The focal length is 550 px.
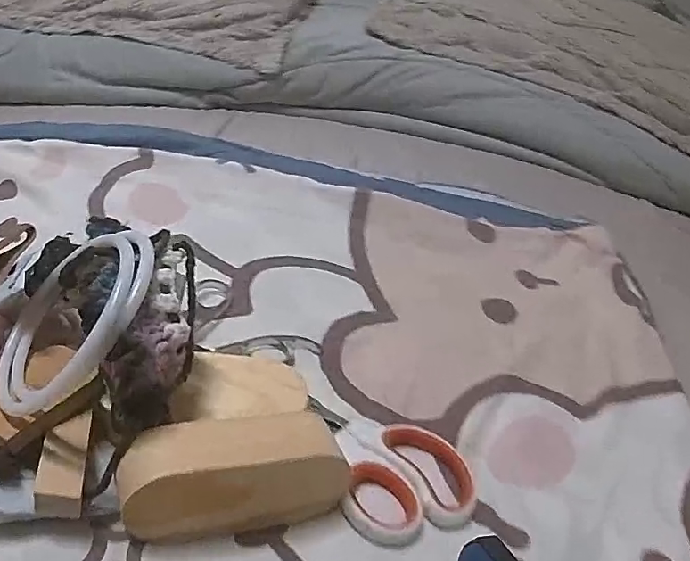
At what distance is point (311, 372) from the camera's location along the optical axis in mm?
268

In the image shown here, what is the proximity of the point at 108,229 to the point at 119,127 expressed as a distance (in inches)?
10.61

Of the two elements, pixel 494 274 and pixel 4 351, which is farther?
pixel 494 274

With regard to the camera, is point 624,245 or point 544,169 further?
point 544,169

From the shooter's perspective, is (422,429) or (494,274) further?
(494,274)

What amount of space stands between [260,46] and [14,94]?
33.8 centimetres

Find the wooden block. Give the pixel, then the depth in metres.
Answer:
(236,474), 0.171 metres

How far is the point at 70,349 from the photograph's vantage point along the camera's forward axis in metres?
0.209

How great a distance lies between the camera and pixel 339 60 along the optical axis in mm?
674

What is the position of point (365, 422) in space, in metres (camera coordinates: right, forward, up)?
(0.010, 0.244, -0.063)

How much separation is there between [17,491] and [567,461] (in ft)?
0.782

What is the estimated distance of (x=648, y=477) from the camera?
23.0 cm

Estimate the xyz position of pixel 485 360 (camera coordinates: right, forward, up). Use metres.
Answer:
(0.079, 0.300, -0.042)

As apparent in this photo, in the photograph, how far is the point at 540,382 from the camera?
28.7cm

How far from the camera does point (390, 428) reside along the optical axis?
0.778ft

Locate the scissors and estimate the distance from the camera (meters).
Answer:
(410, 483), 0.210 meters

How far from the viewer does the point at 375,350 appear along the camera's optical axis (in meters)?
0.291

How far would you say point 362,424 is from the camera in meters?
0.243

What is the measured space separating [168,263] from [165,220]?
16.7 cm
